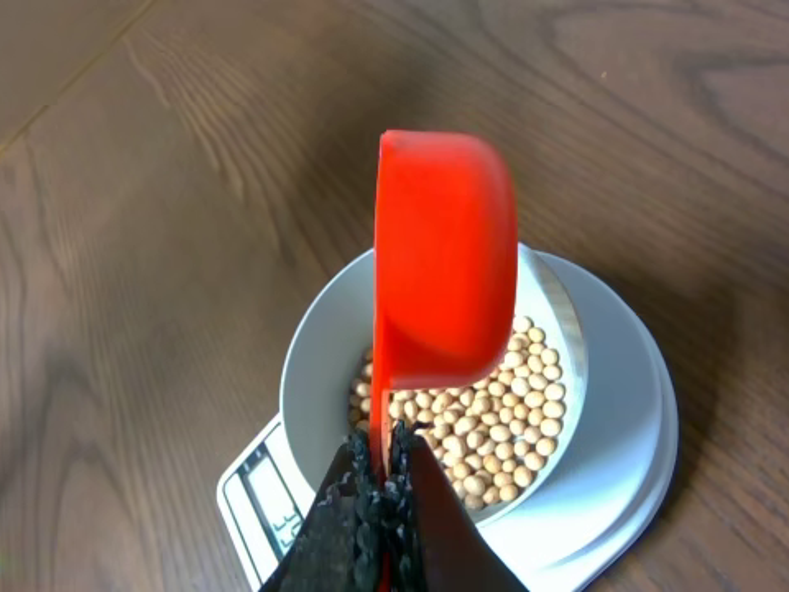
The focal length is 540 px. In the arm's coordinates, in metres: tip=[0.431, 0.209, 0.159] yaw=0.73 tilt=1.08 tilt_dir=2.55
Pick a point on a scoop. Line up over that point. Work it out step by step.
Scoop: at (444, 231)
Where the gripper would land: (520, 572)
Gap right in the image ≈ 0.022 m, ignoring height (the point only appears left of the landing spot because of the viewpoint)
Gap up in the image ≈ 0.044 m
Image right, in the arm's axes = (cos(yaw), sin(yaw)) = (cos(0.73), sin(0.73)) = (0.745, 0.667)
Image up, in the arm's axes = (-sin(yaw), cos(yaw)) = (-0.667, 0.745)
Move = gap right × image right + gap up × image up = 0.022 × (0.745, 0.667) + 0.044 × (-0.667, 0.745) = (-0.013, 0.047) m
New position = tip + move = (0.431, 0.209) + (-0.013, 0.047) = (0.418, 0.256) m
Length of the move = √((-0.013)² + 0.047²) = 0.049 m
Lined up to begin with (within 0.02 m)? 0.049 ≥ 0.02, so no
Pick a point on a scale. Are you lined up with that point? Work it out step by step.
Scale: at (561, 536)
Where the gripper would land: (520, 572)
Gap right in the image ≈ 0.016 m
Gap up in the image ≈ 0.011 m
Image right, in the arm's axes = (cos(yaw), sin(yaw)) = (cos(0.73), sin(0.73)) = (0.745, 0.667)
Image up, in the arm's axes = (-sin(yaw), cos(yaw)) = (-0.667, 0.745)
Move = gap right × image right + gap up × image up = 0.016 × (0.745, 0.667) + 0.011 × (-0.667, 0.745) = (0.005, 0.019) m
New position = tip + move = (0.431, 0.209) + (0.005, 0.019) = (0.436, 0.228) m
Length of the move = √(0.005² + 0.019²) = 0.01965 m
Lined up (within 0.02 m)? 0.01965 < 0.02, so yes
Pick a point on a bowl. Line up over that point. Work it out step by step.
Bowl: at (334, 331)
Where the gripper would land: (520, 572)
Gap right in the image ≈ -0.060 m
Gap up in the image ≈ 0.095 m
Image right, in the arm's axes = (cos(yaw), sin(yaw)) = (cos(0.73), sin(0.73)) = (0.745, 0.667)
Image up, in the arm's axes = (-sin(yaw), cos(yaw)) = (-0.667, 0.745)
Move = gap right × image right + gap up × image up = -0.060 × (0.745, 0.667) + 0.095 × (-0.667, 0.745) = (-0.108, 0.031) m
New position = tip + move = (0.431, 0.209) + (-0.108, 0.031) = (0.323, 0.240) m
Length of the move = √((-0.108)² + 0.031²) = 0.112 m
Lined up to begin with (within 0.02 m)? 0.112 ≥ 0.02, so no
